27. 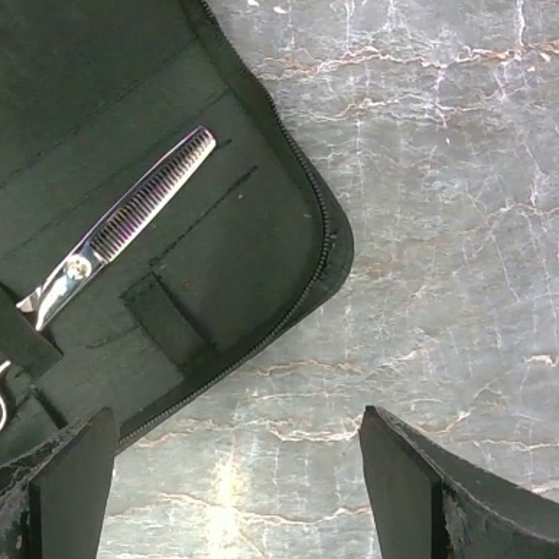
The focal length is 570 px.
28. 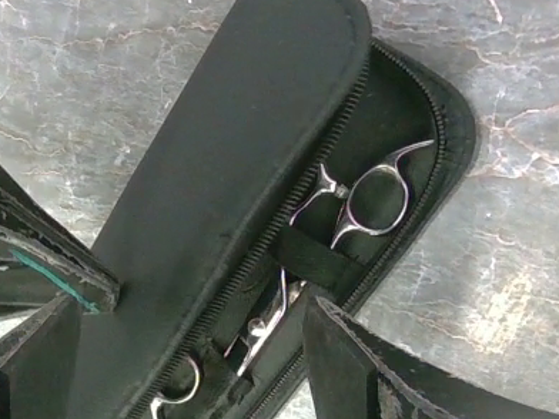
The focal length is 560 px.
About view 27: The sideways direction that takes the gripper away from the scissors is right.
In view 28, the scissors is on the left.
